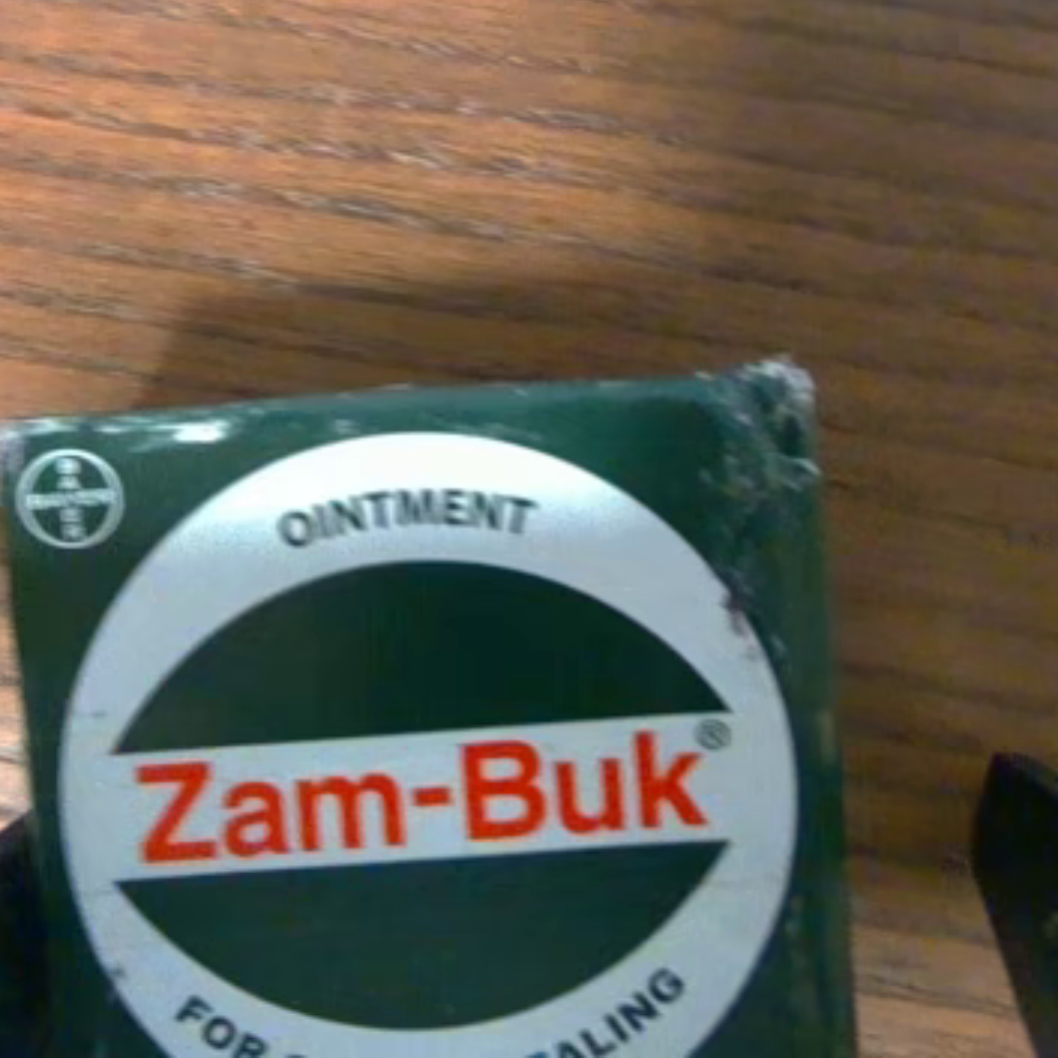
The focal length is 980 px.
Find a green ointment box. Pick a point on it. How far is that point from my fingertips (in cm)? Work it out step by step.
Where the fingertips would meet: pixel (492, 871), depth ~ 9.5 cm
Green ointment box: pixel (427, 621), depth ~ 7.1 cm
Forward = object depth - fingertip depth = 7.1 - 9.5 = -2.4 cm
Right of the fingertips ~ -0.5 cm
Down from the fingertips ~ -2.7 cm
Total distance = sqrt(forward**2 + right**2 + down**2) = sqrt((-2.4)**2 + (-0.5)**2 + (-2.7)**2) = 3.6 cm
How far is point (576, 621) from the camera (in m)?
0.07
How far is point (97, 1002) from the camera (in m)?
0.07
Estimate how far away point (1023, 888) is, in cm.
8.0
